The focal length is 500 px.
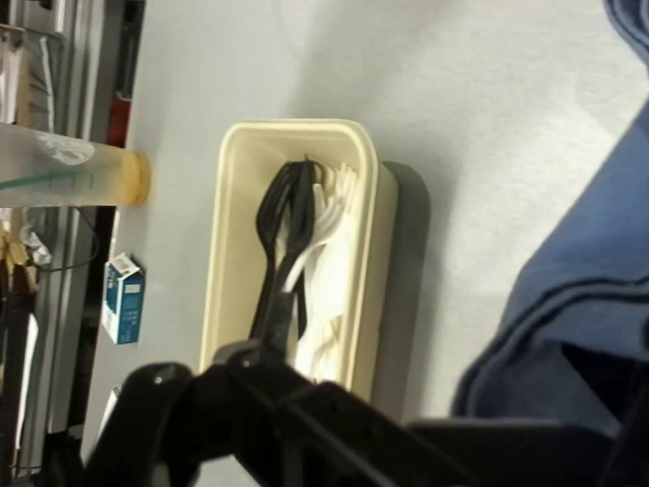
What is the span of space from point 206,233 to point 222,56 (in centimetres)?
17.0

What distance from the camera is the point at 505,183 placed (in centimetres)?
24.0

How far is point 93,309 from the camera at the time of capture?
100.1cm

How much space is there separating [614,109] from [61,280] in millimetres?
950

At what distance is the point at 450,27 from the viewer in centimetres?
26.6

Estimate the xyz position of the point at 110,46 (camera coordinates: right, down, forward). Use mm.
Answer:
(-349, -322, 816)

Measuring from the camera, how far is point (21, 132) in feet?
1.72

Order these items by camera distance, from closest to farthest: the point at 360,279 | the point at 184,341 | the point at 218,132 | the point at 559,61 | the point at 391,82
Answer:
the point at 559,61
the point at 360,279
the point at 391,82
the point at 218,132
the point at 184,341

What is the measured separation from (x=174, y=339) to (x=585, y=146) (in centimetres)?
46.4

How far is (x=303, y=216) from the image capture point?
0.34 metres

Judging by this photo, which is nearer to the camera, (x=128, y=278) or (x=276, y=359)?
(x=276, y=359)

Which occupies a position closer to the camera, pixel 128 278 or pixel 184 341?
pixel 184 341

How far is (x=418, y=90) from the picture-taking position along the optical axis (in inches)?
11.21

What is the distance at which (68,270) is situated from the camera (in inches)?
36.00

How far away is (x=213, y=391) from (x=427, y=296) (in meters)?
0.19

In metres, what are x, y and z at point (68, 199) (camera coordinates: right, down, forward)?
(-0.290, -0.049, 0.567)

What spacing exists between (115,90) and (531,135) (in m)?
0.80

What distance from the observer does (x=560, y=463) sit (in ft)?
0.28

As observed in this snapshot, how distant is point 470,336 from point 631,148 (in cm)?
11.5

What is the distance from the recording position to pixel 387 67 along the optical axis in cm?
30.4

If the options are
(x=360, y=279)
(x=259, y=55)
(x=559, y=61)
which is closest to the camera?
(x=559, y=61)

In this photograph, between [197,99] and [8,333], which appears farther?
[8,333]

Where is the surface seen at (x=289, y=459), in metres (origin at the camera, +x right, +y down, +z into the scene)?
(-0.007, 0.042, 0.097)
